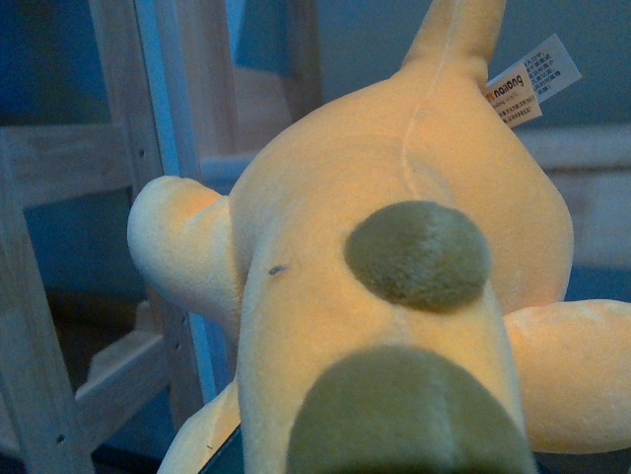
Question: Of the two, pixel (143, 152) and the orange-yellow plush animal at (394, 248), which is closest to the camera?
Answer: The orange-yellow plush animal at (394, 248) is closer.

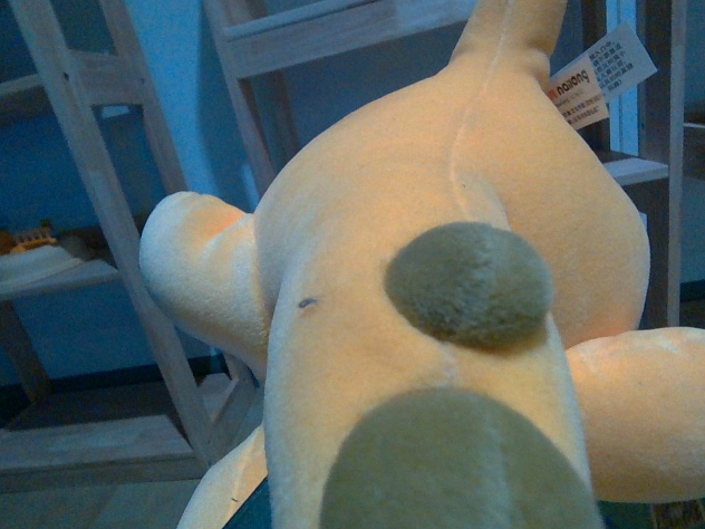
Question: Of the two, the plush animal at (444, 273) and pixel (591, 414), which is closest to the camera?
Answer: The plush animal at (444, 273) is closer.

